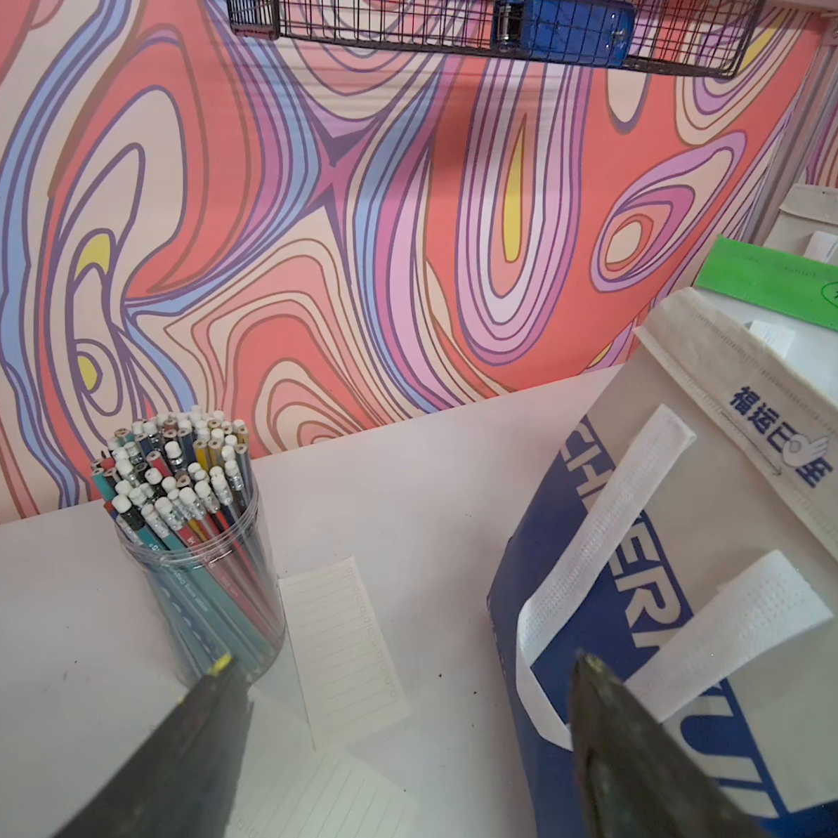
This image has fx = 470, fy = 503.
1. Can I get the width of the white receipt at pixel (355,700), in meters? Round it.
0.07
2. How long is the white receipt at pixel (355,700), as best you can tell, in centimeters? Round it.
13
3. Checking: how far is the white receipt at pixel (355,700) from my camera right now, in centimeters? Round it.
35
